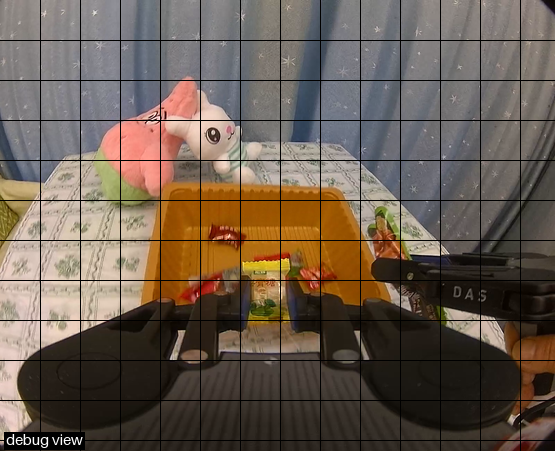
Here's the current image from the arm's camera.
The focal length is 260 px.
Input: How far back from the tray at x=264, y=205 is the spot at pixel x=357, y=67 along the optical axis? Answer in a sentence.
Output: The spot at pixel x=357, y=67 is farther from the camera than the tray at x=264, y=205 by 0.214 m.
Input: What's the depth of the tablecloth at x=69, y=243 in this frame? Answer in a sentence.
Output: The distance from the camera to the tablecloth at x=69, y=243 is 0.319 m.
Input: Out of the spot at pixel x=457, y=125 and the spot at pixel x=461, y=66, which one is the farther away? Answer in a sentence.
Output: Comparing the spot at pixel x=461, y=66 and the spot at pixel x=457, y=125, the more distant object is the spot at pixel x=457, y=125.
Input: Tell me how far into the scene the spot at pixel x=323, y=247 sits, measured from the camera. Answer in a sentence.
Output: From the viewpoint of this photo, the spot at pixel x=323, y=247 is 0.396 m away.
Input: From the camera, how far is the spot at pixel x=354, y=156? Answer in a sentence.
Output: Relative to the camera, the spot at pixel x=354, y=156 sits at a depth of 0.807 m.
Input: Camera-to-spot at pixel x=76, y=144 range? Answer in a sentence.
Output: Measured from the camera, the spot at pixel x=76, y=144 is 0.683 m away.
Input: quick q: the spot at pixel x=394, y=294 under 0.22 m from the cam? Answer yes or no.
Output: no
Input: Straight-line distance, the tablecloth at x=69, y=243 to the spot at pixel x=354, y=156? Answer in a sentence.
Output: The segment joining the tablecloth at x=69, y=243 and the spot at pixel x=354, y=156 has a length of 0.809 m.
